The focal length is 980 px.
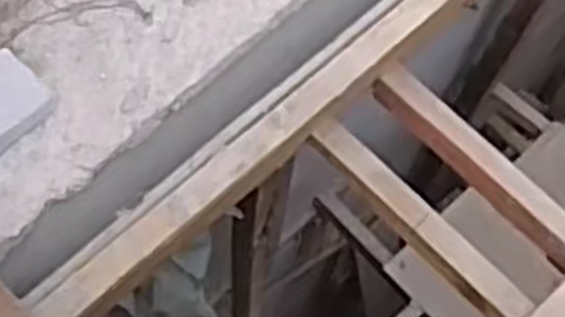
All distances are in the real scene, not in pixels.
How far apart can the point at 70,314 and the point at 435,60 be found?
5.681ft

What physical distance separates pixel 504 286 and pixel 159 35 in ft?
1.752

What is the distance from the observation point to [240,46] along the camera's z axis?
970mm

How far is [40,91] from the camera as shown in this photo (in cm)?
90.8

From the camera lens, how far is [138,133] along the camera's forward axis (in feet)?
3.009

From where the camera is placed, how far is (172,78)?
3.072 feet

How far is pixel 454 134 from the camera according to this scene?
1.256m

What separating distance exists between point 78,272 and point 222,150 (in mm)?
179

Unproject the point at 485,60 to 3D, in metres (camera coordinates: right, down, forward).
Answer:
(0.509, -0.246, 2.500)

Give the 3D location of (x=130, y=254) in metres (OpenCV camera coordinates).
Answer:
(-0.136, 0.086, 0.871)

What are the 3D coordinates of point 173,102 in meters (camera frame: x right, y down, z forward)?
(-0.105, -0.054, 0.938)

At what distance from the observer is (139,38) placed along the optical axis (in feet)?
3.103

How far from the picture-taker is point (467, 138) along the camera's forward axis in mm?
1253

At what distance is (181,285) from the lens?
152.6 centimetres

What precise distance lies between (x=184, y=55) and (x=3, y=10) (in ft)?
0.582

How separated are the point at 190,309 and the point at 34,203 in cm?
72.7

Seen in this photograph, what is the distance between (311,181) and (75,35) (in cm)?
156.7

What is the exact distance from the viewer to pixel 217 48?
95.4 cm
